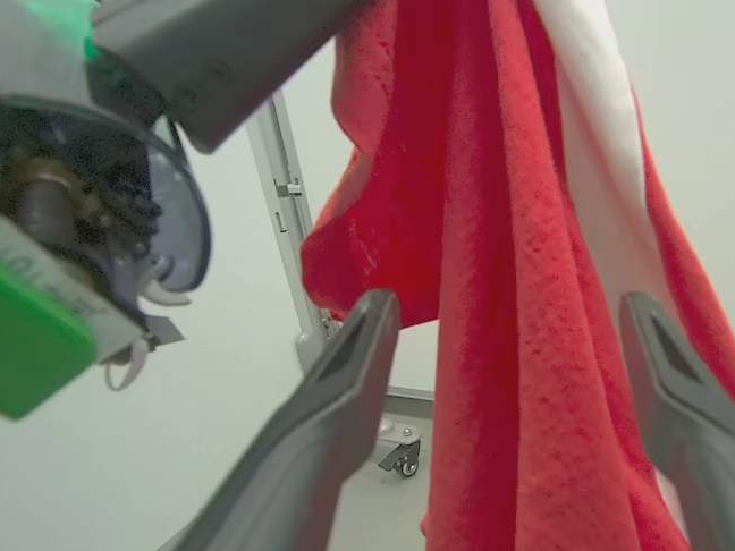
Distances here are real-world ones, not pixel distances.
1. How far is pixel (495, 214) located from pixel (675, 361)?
0.055 m
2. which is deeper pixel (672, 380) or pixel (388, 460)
Pixel (388, 460)
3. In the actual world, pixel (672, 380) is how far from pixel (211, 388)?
0.886 m
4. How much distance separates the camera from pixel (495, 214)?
0.125 m
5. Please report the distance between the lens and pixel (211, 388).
0.907 m
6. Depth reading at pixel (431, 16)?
0.125 m
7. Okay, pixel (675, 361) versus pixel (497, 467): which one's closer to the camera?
Pixel (675, 361)
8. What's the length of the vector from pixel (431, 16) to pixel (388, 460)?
0.917 m
